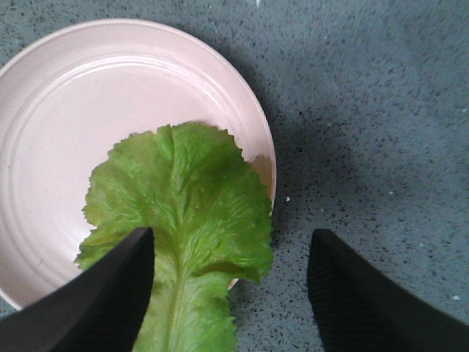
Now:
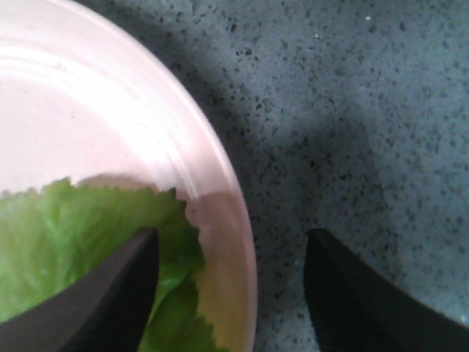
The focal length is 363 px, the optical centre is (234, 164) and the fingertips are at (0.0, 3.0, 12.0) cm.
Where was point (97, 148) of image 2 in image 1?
[184, 108]
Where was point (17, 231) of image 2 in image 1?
[144, 150]
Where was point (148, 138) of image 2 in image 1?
[213, 102]
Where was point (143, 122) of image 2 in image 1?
[210, 92]
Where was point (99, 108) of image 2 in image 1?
[185, 87]
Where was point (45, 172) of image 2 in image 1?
[156, 121]
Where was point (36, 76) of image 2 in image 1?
[150, 71]
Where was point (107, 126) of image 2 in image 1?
[189, 96]
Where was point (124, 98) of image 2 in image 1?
[200, 80]
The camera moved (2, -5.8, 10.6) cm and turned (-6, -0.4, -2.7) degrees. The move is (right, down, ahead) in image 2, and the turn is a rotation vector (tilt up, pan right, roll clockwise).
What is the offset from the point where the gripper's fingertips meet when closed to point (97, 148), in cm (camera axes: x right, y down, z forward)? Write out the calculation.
Match in image 1: (184, 108)
Lens distortion: small
With the camera's turn undone = (184, 108) rotated by (6, 0.4, 2.7) degrees = (189, 66)
Parallax in x = 189 - 97 = 92 px
Pixels from centre = 189 - 234 = -45 px
Depth = (focal length × move right - pixels from centre × move ahead) / parallax = (363 × 2 - (-45) × 10.6) / 92 = (726 - (-477)) / 92 = 1203 / 92 = 13.1 cm
Right of the camera = (x - centre x) × depth / focal length = (97 - 234) × 13.1 / 363 = -4.9 cm
Down from the camera = (y - centre y) × depth / focal length = (148 - 164) × 13.1 / 363 = -0.6 cm
From the fingertips = (right, down, depth) - fingertips = (-4.9, -0.6, 13.1) - (0.0, 3.0, 12.0) = (-4.9, -3.6, 1.1) cm
Between the fingers? no
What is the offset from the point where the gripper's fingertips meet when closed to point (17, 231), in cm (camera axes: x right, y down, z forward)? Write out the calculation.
Match in image 1: (144, 150)
Lens distortion: small
With the camera's turn undone = (144, 150) rotated by (6, 0.4, 2.7) degrees = (147, 107)
Parallax in x = 147 - 17 = 130 px
Pixels from centre = 147 - 234 = -87 px
Depth = (focal length × move right - pixels from centre × move ahead) / parallax = (363 × 2 - (-87) × 10.6) / 130 = (726 - (-922.2)) / 130 = 1648.2 / 130 = 12.7 cm
Right of the camera = (x - centre x) × depth / focal length = (17 - 234) × 12.7 / 363 = -7.6 cm
Down from the camera = (y - centre y) × depth / focal length = (231 - 164) × 12.7 / 363 = 2.3 cm
From the fingertips = (right, down, depth) - fingertips = (-7.6, 2.3, 12.7) - (0.0, 3.0, 12.0) = (-7.6, -0.7, 0.7) cm
Between the fingers? no
